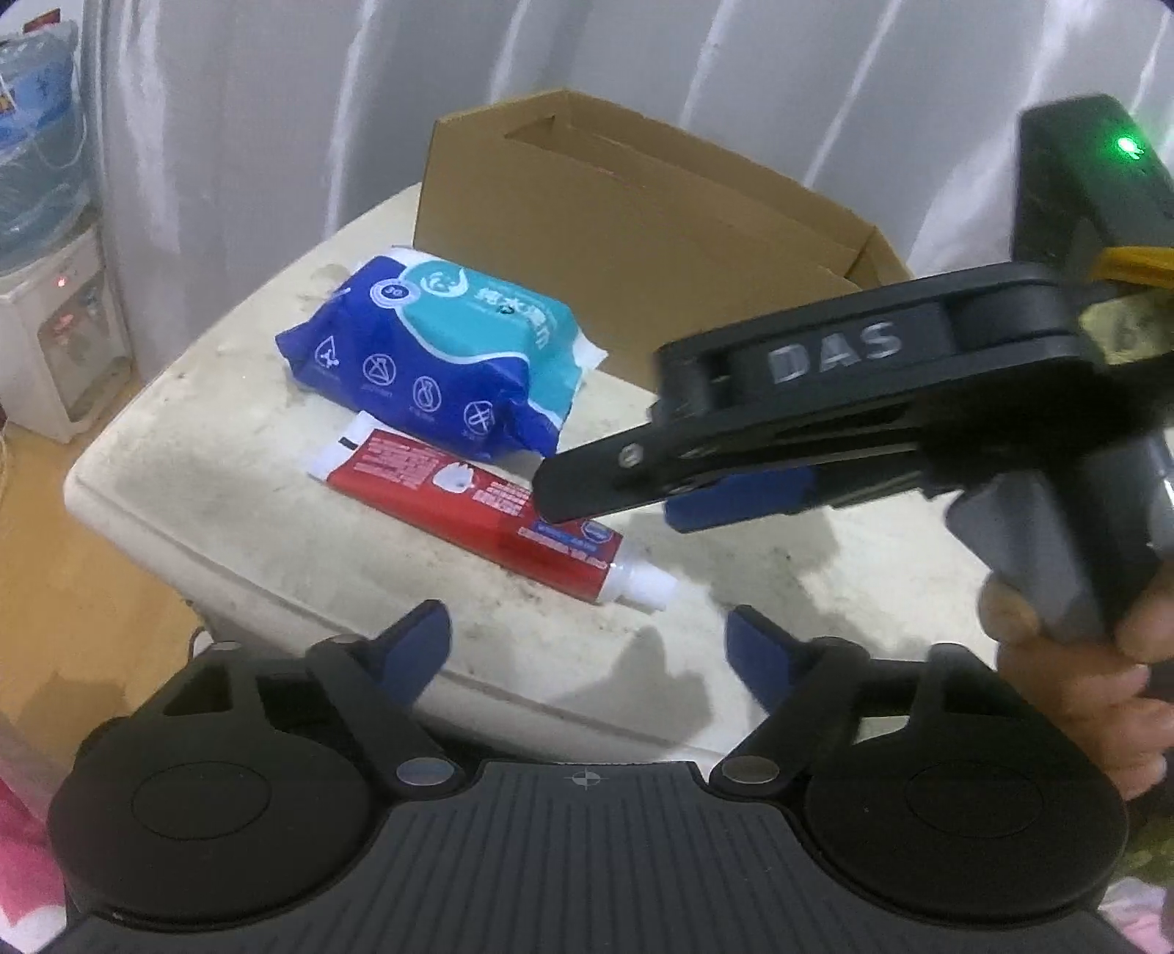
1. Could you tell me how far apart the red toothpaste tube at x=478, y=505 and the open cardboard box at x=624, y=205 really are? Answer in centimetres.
About 15.9cm apart.
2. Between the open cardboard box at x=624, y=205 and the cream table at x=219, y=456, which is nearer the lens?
the cream table
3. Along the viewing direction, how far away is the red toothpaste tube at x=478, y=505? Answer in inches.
Somewhere near 8.2in.
